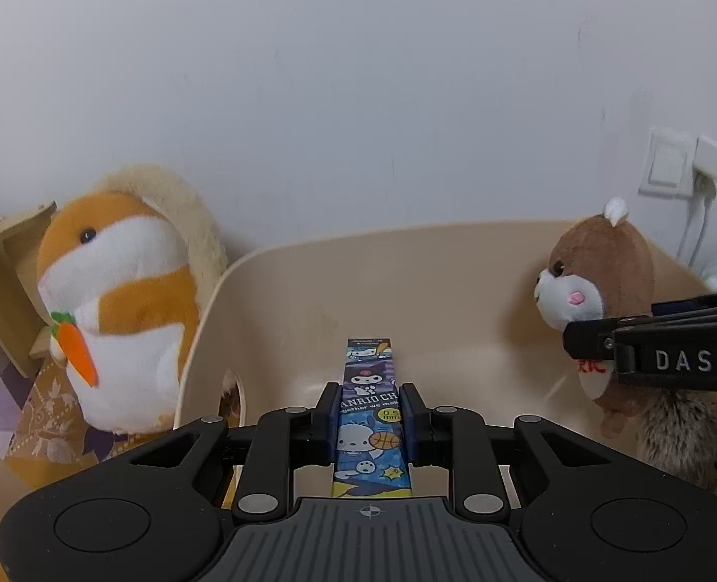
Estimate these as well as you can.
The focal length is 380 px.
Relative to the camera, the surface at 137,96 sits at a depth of 255 millimeters.
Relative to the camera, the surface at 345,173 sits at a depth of 333 millimeters.
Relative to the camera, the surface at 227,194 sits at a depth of 326 millimeters.
